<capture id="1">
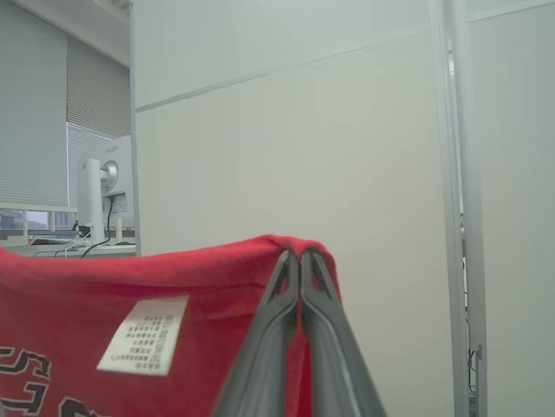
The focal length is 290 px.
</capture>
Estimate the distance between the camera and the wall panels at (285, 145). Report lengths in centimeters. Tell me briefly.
About 79 cm from the camera.

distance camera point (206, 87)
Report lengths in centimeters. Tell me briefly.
I'd estimate 91 cm.

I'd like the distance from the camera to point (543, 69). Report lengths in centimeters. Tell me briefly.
Depth: 54 cm.

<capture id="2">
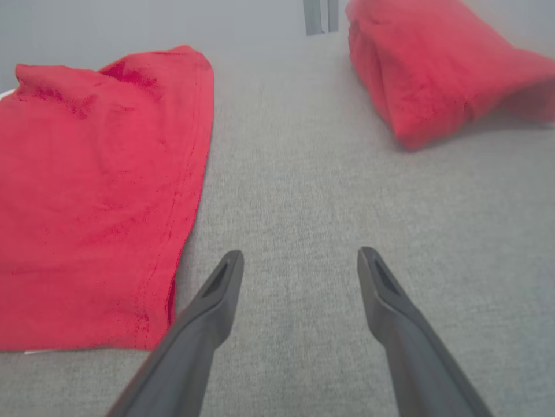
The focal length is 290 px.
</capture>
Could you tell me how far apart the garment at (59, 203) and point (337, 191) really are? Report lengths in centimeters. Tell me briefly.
Approximately 19 cm.

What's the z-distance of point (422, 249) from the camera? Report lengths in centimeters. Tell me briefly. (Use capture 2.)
14 cm from the camera.

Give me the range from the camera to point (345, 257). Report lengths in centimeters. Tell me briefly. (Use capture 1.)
Approximately 72 cm.

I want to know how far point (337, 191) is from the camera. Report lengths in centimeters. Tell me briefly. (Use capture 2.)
Point (337, 191) sits about 17 cm away.

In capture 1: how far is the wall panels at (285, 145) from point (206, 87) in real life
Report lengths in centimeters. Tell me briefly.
Roughly 33 cm in a straight line.

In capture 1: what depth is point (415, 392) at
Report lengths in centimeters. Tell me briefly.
I'd estimate 61 cm.

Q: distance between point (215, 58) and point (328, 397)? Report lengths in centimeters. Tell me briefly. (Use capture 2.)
About 35 cm.

